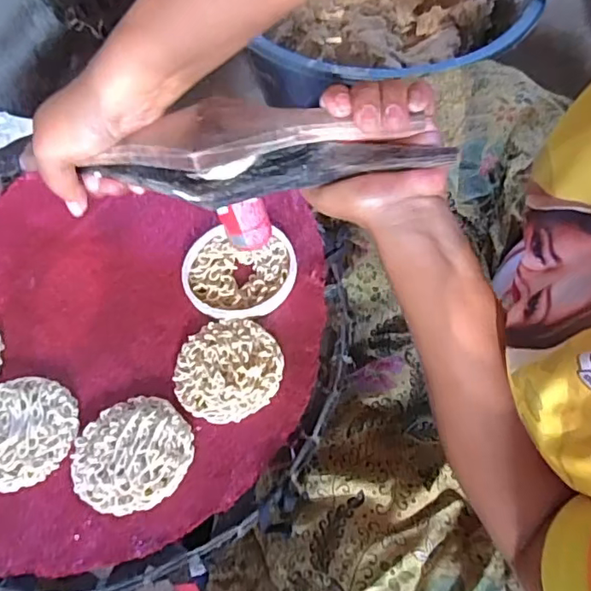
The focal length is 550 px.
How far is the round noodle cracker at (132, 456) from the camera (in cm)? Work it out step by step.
Edges: (70, 456), (194, 456)
Real size ≈ 8.2 cm
Size in pixels = 194 - 70 = 124 px
Distance from the camera = focal length * real size / size in pixels = 550 * 8.2 / 124 = 36.4 cm
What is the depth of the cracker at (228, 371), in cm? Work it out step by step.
Edges: (173, 370), (284, 370)
Real size ≈ 7.9 cm
Size in pixels = 284 - 173 = 111 px
Distance from the camera = focal length * real size / size in pixels = 550 * 7.9 / 111 = 39.1 cm
